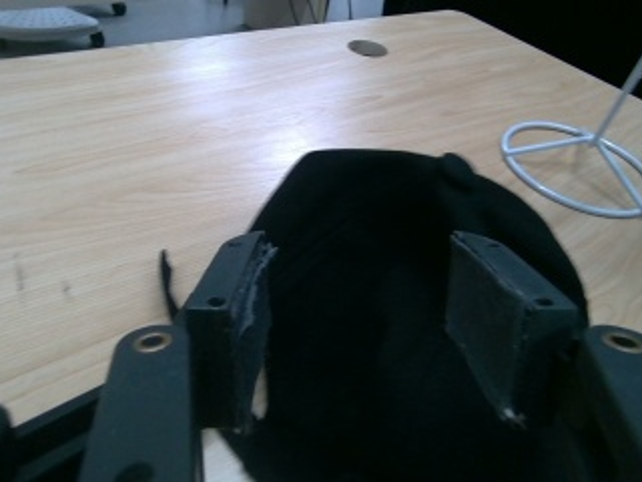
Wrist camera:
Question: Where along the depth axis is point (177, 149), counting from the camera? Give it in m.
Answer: 0.333 m

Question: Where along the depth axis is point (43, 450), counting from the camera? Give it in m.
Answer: 0.062 m

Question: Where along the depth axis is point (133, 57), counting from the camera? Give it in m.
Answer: 0.432 m

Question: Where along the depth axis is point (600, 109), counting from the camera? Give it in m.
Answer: 0.487 m

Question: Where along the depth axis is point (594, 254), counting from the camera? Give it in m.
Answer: 0.311 m

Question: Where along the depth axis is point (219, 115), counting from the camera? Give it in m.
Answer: 0.375 m

